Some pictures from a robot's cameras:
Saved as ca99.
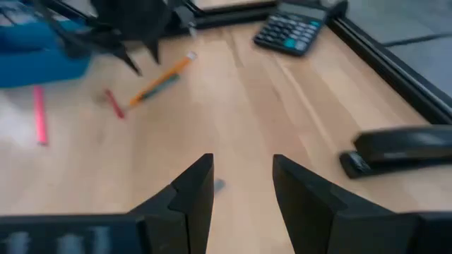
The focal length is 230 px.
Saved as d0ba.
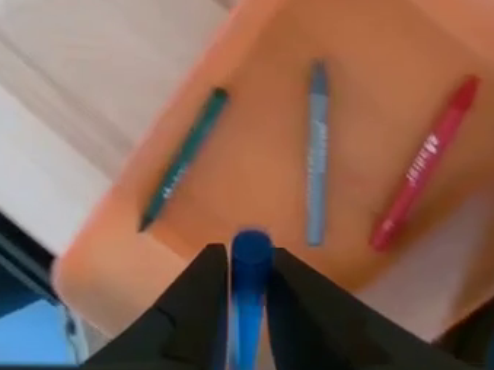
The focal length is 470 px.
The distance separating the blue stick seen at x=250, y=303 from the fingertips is 0.011 m.
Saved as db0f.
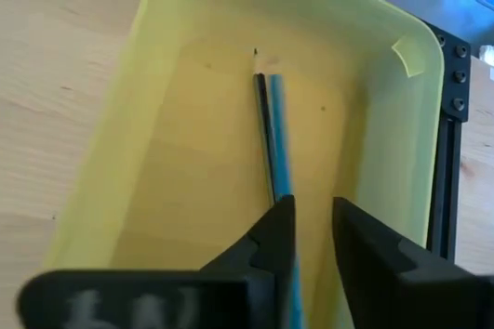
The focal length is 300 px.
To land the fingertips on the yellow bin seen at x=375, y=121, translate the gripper 0.044 m right, 0.018 m up and 0.076 m forward.
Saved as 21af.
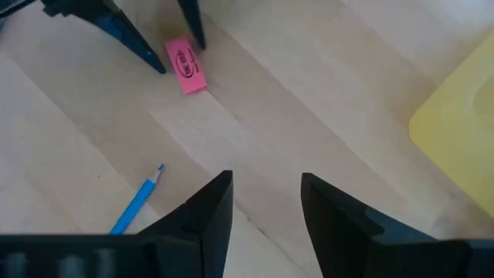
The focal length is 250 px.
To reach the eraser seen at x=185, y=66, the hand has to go left.
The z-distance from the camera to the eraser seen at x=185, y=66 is 0.199 m.
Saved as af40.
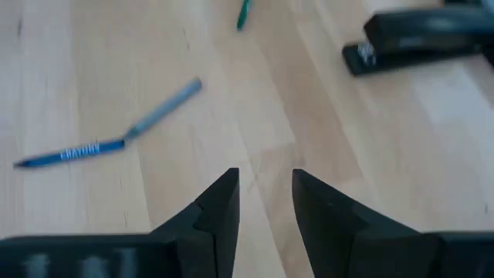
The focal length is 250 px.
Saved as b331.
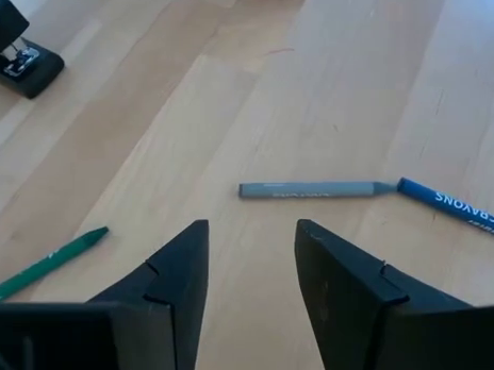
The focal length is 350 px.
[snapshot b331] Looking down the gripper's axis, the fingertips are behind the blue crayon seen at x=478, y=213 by 0.072 m.
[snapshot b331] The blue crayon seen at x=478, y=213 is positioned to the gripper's right.
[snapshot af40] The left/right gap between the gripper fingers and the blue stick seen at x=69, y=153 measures 0.162 m left.
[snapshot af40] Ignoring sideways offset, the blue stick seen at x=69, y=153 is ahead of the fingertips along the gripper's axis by 0.099 m.
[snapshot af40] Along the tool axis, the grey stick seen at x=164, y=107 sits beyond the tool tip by 0.131 m.
